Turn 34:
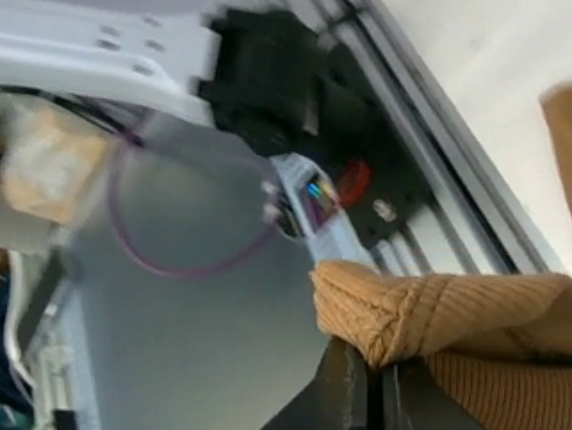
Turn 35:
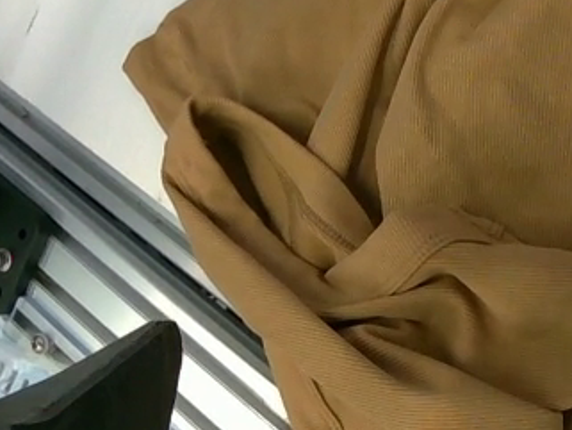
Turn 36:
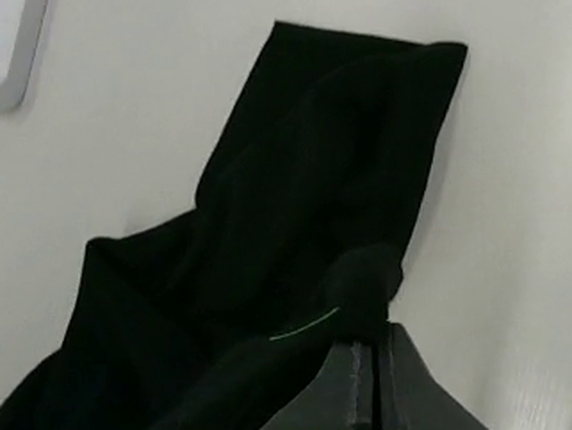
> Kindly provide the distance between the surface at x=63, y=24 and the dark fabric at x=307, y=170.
around 19.6 cm
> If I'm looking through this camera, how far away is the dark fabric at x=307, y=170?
around 32.7 cm
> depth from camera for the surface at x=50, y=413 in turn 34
around 79.6 cm
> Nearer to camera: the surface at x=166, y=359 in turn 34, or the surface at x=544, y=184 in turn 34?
the surface at x=544, y=184 in turn 34
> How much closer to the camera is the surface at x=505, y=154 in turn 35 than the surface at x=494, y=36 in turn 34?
21.5 cm
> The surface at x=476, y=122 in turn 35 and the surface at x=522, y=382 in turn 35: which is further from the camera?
the surface at x=476, y=122 in turn 35
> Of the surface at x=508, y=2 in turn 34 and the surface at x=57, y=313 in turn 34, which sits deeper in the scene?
the surface at x=57, y=313 in turn 34
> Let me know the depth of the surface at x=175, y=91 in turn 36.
around 40.6 cm
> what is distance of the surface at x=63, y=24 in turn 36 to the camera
around 43.2 cm
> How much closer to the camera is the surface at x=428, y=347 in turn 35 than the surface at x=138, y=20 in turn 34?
20.7 cm
